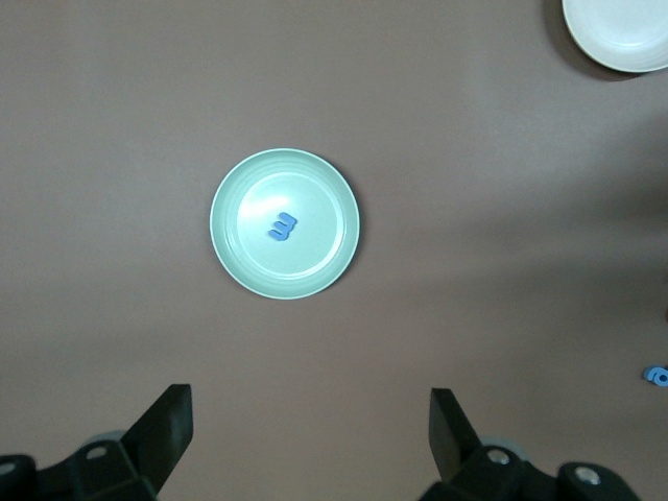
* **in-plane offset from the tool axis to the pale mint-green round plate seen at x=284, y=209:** Left 6.3 centimetres and up 9.0 centimetres
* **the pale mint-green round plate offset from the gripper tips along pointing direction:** 39.9 centimetres
